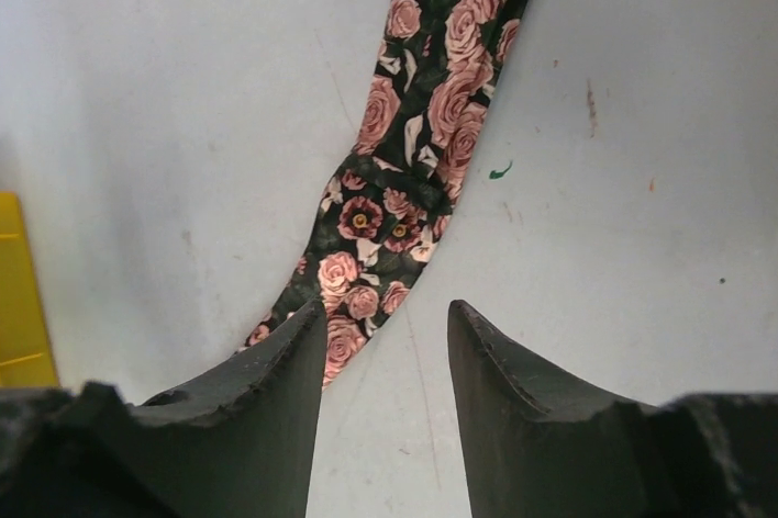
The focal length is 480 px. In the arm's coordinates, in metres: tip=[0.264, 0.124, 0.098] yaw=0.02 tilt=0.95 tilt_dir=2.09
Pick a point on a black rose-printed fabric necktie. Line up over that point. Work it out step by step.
Black rose-printed fabric necktie: pixel (391, 193)
Going straight down, the gripper lands at: (494, 277)
Offset right in the picture: about -0.046 m
Offset up in the picture: about 0.040 m
Picture right, in the arm's axes = (cos(yaw), sin(yaw)) = (cos(0.02), sin(0.02)) = (1.000, 0.020)
Picture up, in the arm's axes = (-sin(yaw), cos(yaw)) = (-0.020, 1.000)
Move = offset right * picture right + offset up * picture up = -0.046 * (1.000, 0.020) + 0.040 * (-0.020, 1.000) = (-0.047, 0.039) m
New position = tip + move = (0.264, 0.124) + (-0.047, 0.039) = (0.217, 0.163) m
Distance to move = sqrt((-0.047)^2 + 0.039^2) = 0.061 m
Lined up before the move (within 0.02 m)? 0.061 >= 0.02, so no
